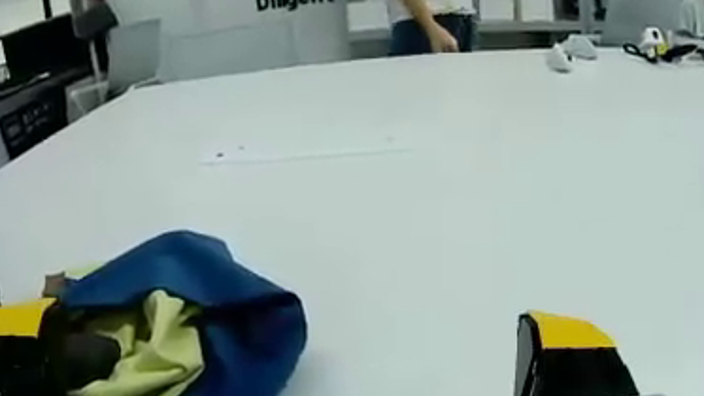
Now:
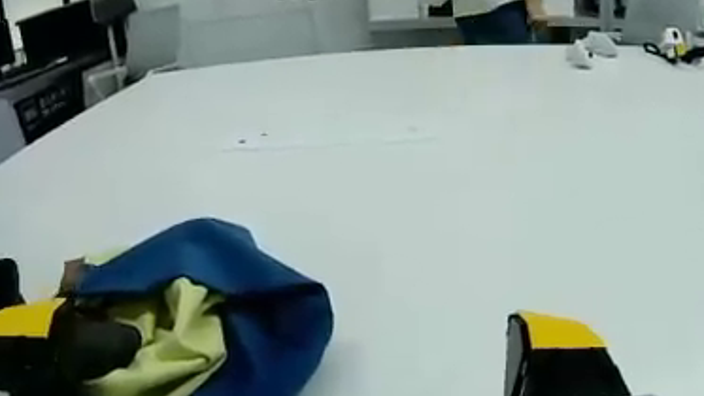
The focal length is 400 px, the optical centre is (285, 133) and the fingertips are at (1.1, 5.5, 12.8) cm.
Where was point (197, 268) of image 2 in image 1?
[174, 280]
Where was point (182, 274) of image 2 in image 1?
[158, 286]
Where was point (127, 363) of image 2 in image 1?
[107, 374]
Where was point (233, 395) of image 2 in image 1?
out of view
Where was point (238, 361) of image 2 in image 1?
[215, 371]
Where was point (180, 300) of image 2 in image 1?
[157, 312]
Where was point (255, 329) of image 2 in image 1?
[230, 340]
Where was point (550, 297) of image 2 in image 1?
[546, 296]
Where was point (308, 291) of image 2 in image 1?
[281, 302]
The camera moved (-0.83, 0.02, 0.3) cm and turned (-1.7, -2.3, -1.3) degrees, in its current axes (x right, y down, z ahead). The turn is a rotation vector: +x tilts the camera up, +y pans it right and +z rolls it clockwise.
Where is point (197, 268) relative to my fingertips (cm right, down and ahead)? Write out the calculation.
In image 1: (174, 280)
Lens distortion: too large to triangulate
Depth by eye ≈ 24.0 cm
Right of the camera ≈ -5.6 cm
Down from the camera ≈ 8.6 cm
Offset = (right, down, depth) - fingertips = (-5.6, 8.6, 24.0) - (1.1, 5.5, 12.8) = (-6.7, 3.1, 11.2) cm
If I closed now, would that point be between the fingertips? no
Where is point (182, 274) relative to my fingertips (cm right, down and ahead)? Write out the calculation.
In image 1: (158, 286)
Lens distortion: too large to triangulate
Depth by eye ≈ 23.4 cm
Right of the camera ≈ -6.5 cm
Down from the camera ≈ 8.9 cm
Offset = (right, down, depth) - fingertips = (-6.5, 8.9, 23.4) - (1.1, 5.5, 12.8) = (-7.6, 3.4, 10.6) cm
If I closed now, would that point be between the fingertips? no
